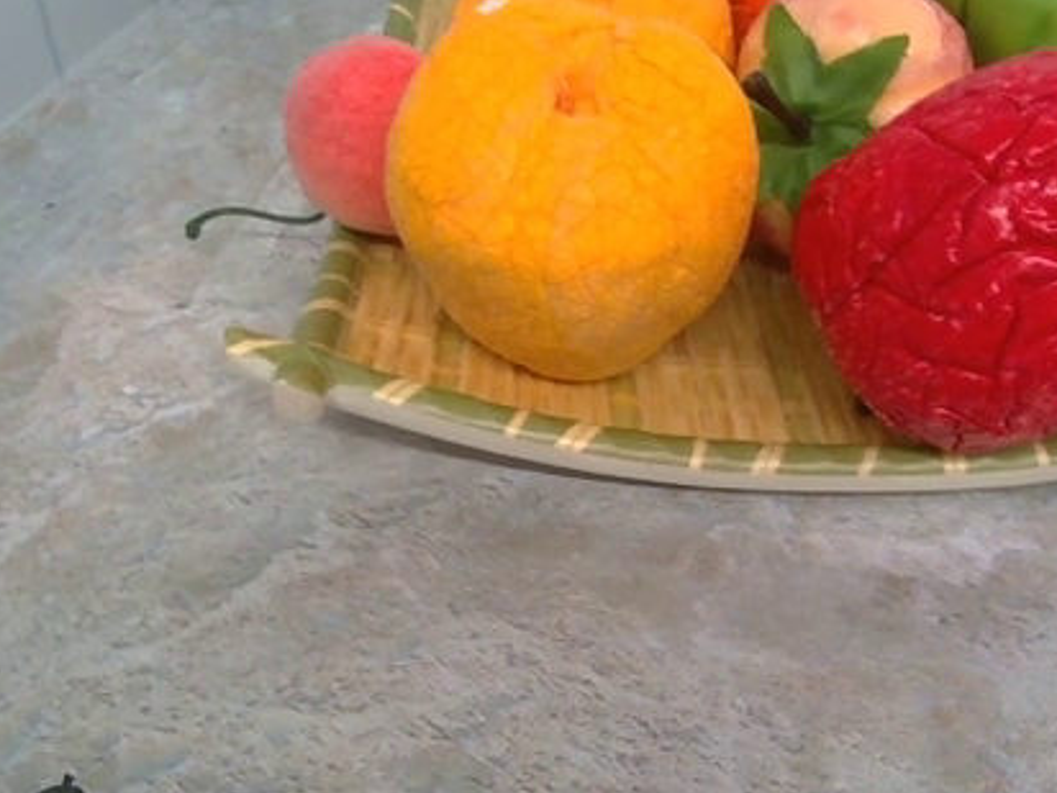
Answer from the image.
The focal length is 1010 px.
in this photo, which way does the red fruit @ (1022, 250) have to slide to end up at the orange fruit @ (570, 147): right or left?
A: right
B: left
B: left
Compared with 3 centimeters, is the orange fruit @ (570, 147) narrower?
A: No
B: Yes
A: No
